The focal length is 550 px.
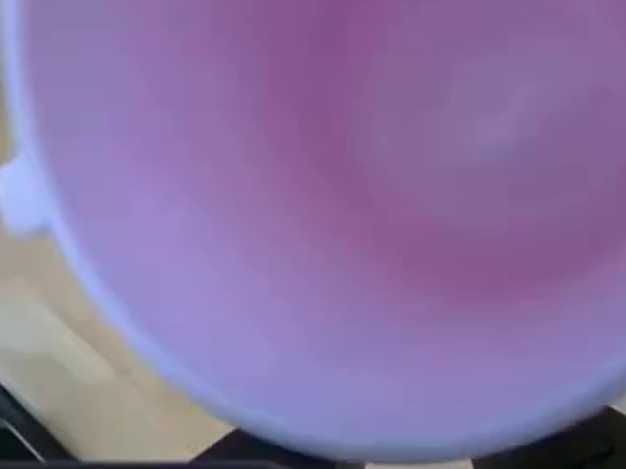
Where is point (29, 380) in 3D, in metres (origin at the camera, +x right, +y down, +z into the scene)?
(-0.123, 0.064, 0.248)

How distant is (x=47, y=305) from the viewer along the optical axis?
232 mm

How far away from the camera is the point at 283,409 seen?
0.205 feet

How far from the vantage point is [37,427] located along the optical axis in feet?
0.81

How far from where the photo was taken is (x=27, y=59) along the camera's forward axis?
0.07 metres

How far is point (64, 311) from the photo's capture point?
0.23 metres

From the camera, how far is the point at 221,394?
6.3cm

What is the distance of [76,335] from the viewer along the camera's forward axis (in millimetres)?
225

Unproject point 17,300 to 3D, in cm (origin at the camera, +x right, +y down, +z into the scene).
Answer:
(-12.5, 2.8, 24.3)

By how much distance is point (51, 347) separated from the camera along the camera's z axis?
0.24m

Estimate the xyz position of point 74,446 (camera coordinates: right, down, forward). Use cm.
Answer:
(-10.1, 9.1, 23.9)

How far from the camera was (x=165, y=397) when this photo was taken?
20.4 cm
